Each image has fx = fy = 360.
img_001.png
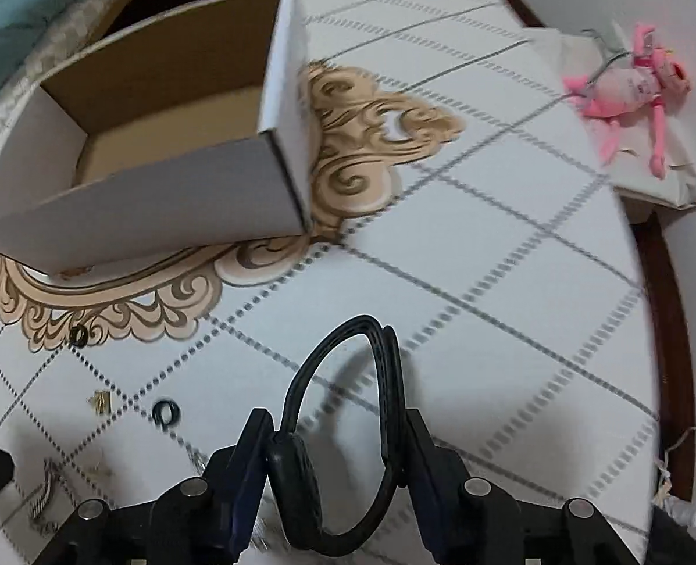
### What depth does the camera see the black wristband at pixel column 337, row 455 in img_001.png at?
13.3 centimetres

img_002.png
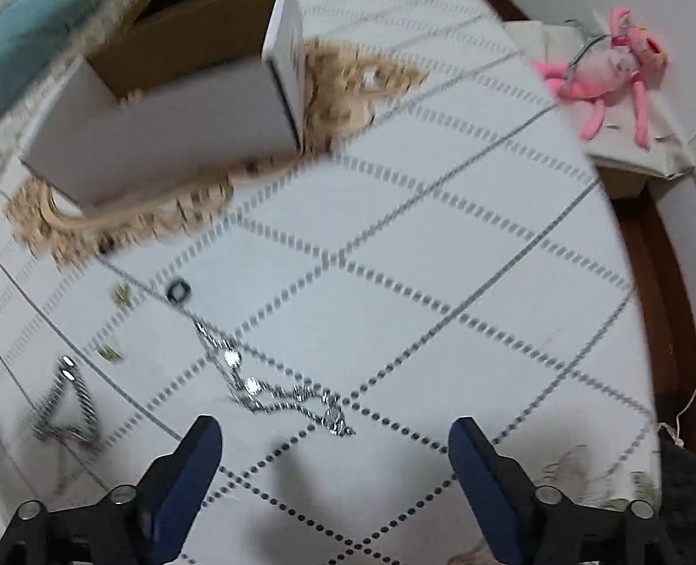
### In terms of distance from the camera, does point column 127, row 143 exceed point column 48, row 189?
No

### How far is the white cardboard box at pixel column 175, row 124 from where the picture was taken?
16.5 centimetres

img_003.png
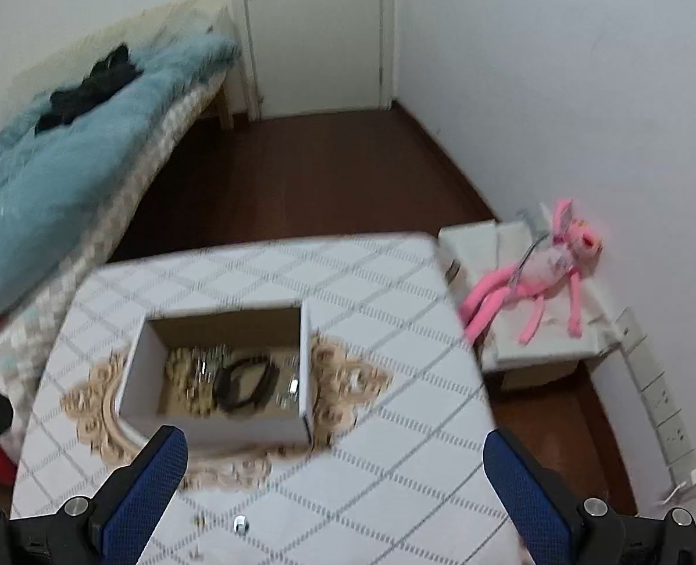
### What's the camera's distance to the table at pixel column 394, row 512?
26.7 centimetres

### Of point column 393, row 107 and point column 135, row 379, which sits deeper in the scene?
Point column 393, row 107

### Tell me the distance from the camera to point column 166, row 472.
8.0 centimetres

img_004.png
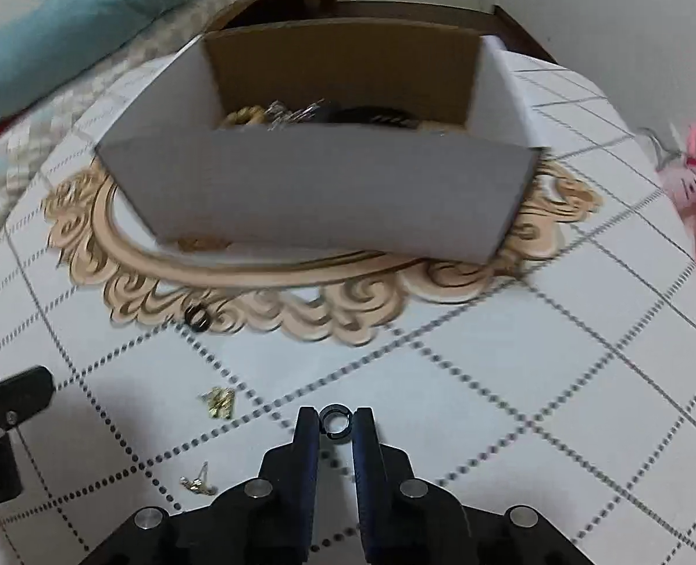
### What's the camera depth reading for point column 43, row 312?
15.6 centimetres

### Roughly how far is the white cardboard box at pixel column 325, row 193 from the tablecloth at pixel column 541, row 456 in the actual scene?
13.3 centimetres

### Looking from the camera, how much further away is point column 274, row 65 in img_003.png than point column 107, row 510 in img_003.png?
181.6 centimetres

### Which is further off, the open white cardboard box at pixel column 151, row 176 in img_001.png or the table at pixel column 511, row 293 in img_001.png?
The table

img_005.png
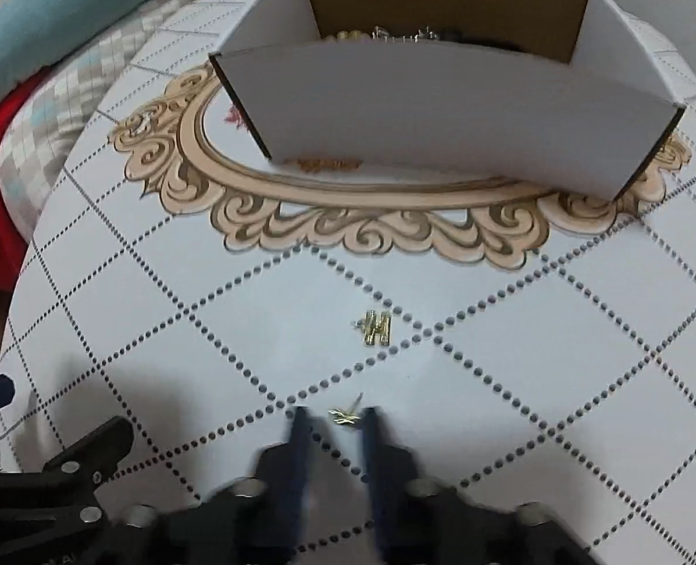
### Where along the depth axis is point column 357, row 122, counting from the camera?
13.9 centimetres

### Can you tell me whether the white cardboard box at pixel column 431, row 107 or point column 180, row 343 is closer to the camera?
The white cardboard box at pixel column 431, row 107

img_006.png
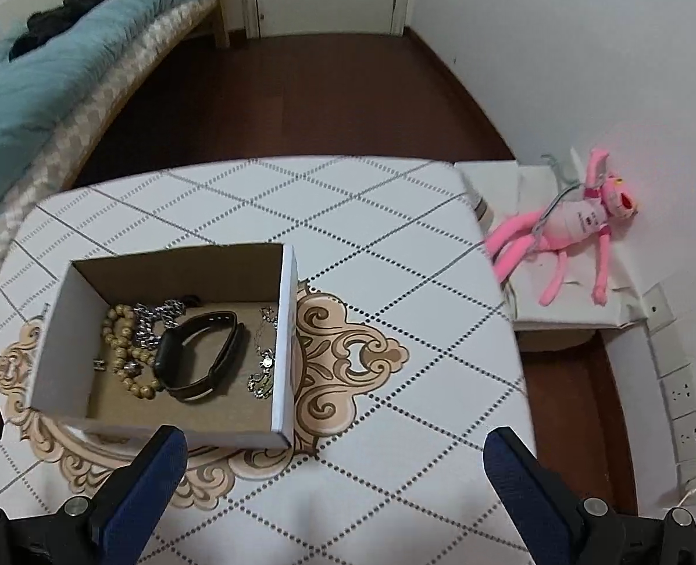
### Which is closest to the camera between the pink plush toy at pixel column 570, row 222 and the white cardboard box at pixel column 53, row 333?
The white cardboard box

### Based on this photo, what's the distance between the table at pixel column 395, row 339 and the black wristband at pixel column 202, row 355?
14.7 centimetres

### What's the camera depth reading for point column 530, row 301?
58.3 centimetres

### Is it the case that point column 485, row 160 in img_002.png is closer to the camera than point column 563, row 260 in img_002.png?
No

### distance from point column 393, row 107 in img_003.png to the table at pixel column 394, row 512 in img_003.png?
236.2 centimetres

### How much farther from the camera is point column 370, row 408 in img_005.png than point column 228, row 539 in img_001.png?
6.8 centimetres

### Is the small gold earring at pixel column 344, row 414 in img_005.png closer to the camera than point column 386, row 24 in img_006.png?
Yes

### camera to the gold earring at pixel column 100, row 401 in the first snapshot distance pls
14.4 centimetres

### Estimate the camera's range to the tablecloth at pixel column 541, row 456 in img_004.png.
11.4 centimetres

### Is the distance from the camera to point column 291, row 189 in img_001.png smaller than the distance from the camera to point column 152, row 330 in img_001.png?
Yes

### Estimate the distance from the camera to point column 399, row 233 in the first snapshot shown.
16.2 centimetres

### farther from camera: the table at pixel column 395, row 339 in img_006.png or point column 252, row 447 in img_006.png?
The table at pixel column 395, row 339 in img_006.png

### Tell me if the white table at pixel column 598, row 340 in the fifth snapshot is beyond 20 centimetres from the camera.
No

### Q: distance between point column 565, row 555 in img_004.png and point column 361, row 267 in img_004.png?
13.4 centimetres

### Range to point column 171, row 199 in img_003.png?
146.2 centimetres

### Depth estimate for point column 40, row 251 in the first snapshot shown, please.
14.0 centimetres

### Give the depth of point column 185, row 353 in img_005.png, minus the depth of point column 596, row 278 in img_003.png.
-55.7 centimetres

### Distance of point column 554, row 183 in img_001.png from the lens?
16.7 centimetres

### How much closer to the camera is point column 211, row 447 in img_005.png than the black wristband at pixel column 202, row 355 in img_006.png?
12.2 centimetres

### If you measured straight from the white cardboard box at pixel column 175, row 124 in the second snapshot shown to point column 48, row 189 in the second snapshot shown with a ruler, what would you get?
18.8 centimetres

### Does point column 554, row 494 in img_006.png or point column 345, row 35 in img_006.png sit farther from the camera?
Point column 345, row 35 in img_006.png

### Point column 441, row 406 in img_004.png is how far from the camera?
12.7 centimetres

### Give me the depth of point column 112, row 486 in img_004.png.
11.0 centimetres

